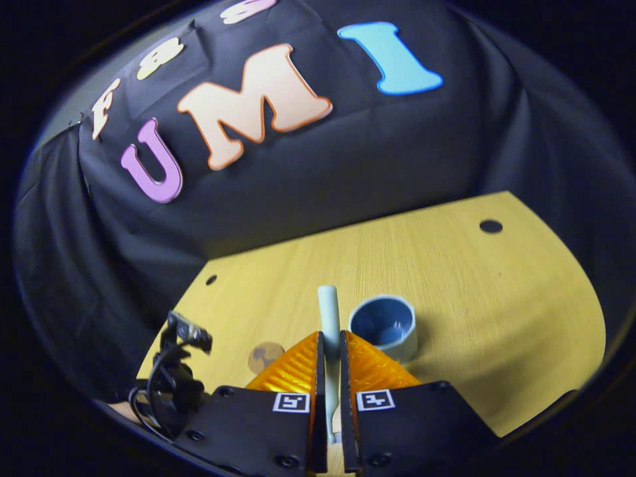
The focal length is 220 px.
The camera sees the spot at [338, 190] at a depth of 51.7 centimeters.
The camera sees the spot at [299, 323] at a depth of 36.0 centimeters.
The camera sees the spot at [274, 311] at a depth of 41.3 centimeters.
